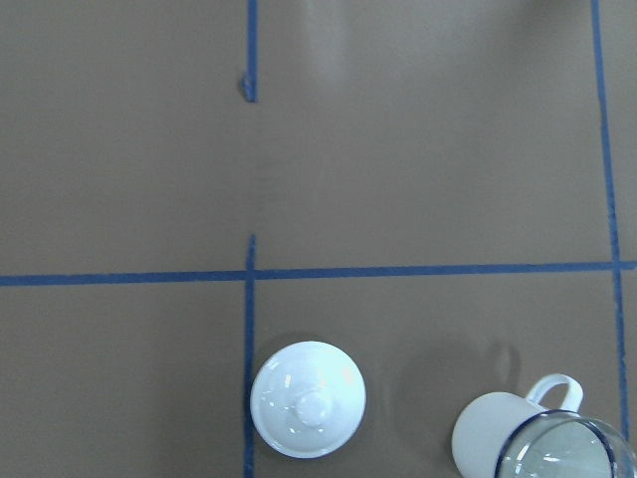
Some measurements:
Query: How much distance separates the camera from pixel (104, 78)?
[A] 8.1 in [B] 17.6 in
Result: B
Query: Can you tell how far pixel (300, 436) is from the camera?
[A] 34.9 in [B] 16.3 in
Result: B
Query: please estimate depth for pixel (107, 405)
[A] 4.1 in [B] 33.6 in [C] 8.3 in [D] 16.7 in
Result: D
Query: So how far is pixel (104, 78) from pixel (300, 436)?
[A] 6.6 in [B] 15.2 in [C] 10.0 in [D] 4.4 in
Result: B
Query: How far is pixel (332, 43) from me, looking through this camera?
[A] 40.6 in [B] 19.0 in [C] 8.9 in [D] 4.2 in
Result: B
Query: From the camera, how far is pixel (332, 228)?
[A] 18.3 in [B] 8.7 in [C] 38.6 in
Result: A
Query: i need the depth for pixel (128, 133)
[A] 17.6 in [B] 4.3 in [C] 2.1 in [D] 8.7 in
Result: A
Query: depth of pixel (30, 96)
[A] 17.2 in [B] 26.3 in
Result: A
